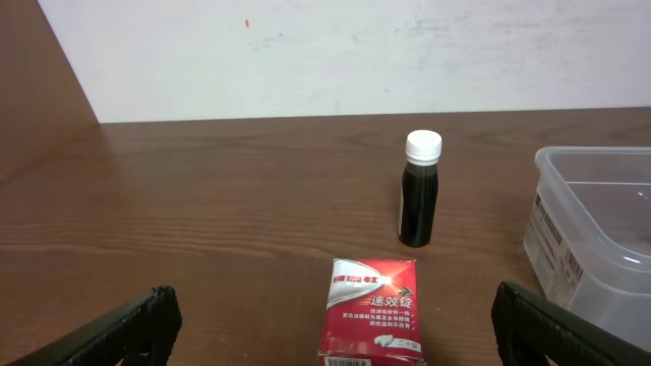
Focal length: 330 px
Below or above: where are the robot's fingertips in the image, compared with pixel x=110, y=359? Above
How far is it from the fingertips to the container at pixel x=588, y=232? About 18.8 centimetres
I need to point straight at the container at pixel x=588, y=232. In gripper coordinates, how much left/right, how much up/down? Right 15.8 centimetres, then down 4.1 centimetres
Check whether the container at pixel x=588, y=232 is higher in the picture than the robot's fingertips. Yes
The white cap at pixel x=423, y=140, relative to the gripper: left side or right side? Right
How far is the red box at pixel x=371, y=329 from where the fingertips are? About 14.5 centimetres
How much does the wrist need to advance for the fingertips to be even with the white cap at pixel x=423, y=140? About 19.7 centimetres
